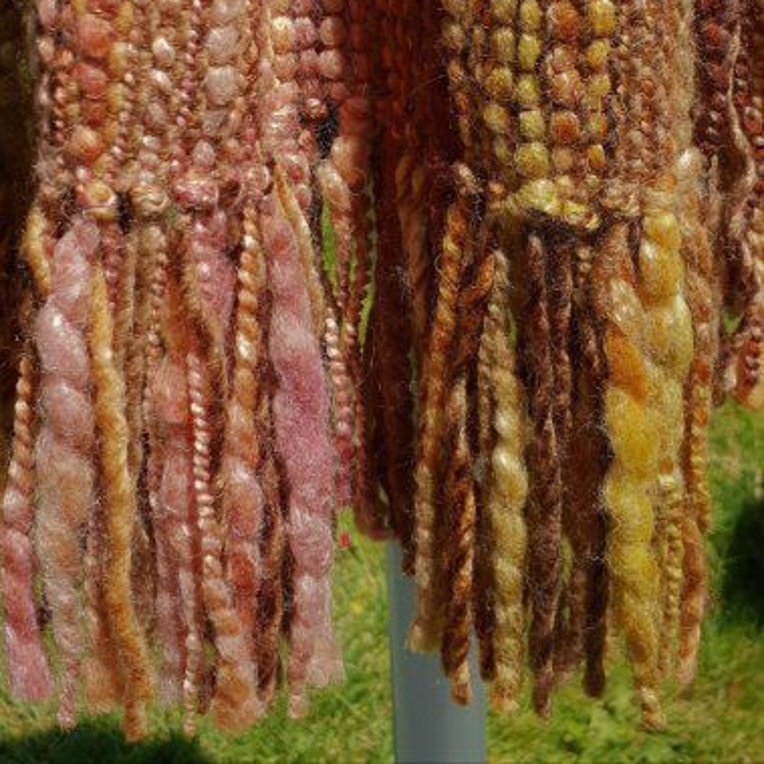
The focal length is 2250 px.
Prompt: Determine the physical width of the knotted fringe end located at (170, 466). No need to be exact.
Response: Close to 8 centimeters.

Prompt: Can I get the width of the metal pole located at (428, 692)? No need to be exact.
Response: Best guess: 3 centimeters.

Prompt: What distance separates the knotted fringe end located at (170, 466) from the camera? No need to be exact.
Response: It's 58 centimeters away.

Prompt: How long is the pink yarn located at (303, 456), as best you can tell? No need to be exact.
Response: around 14 centimeters

Prompt: Actual length of the knotted fringe end located at (170, 466), please. No need to be exact.
Response: I'd say 14 centimeters.

